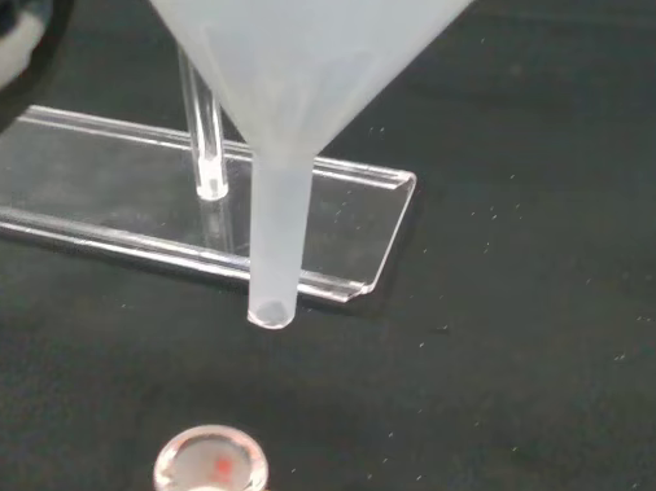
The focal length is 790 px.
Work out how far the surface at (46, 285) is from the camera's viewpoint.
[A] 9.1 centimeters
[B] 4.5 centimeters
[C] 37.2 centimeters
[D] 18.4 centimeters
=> [C]
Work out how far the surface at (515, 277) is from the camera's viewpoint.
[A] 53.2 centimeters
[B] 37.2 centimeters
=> [B]
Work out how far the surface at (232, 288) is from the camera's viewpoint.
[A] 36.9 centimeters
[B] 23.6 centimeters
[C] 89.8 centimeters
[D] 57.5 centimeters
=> [A]
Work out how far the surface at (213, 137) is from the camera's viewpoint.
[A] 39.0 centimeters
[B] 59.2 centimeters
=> [A]
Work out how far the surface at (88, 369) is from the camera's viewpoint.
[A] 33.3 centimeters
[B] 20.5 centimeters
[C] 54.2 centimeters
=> [A]
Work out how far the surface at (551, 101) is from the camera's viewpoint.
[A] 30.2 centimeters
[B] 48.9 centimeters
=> [B]
